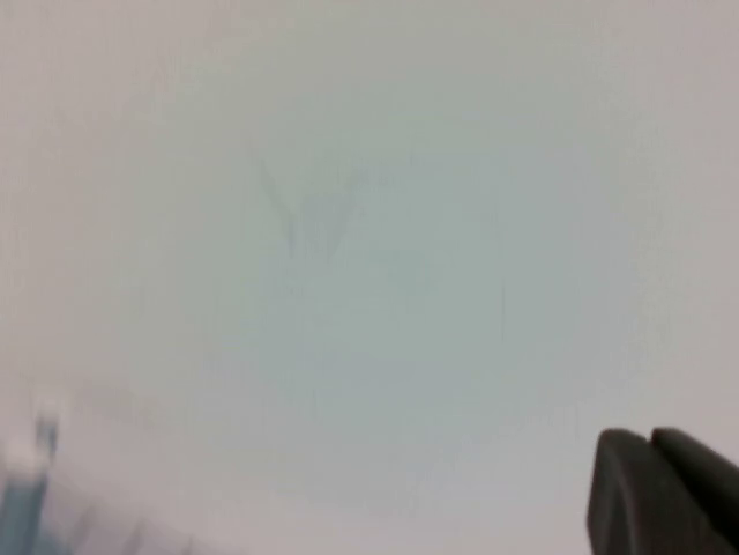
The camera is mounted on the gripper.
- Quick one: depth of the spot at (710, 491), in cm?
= 9.1
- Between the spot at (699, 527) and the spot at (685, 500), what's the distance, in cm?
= 0.7
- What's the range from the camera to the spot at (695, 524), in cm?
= 8.3
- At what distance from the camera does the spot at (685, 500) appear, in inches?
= 3.5
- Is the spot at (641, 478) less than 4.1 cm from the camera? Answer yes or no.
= No.
